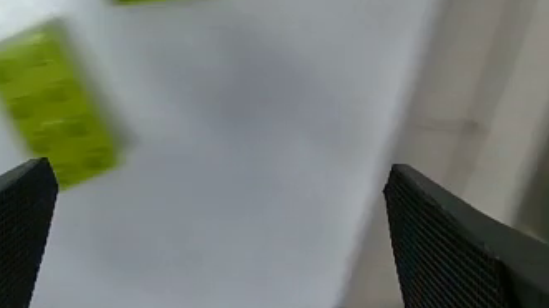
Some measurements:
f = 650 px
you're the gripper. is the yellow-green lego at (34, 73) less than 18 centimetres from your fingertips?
Yes.

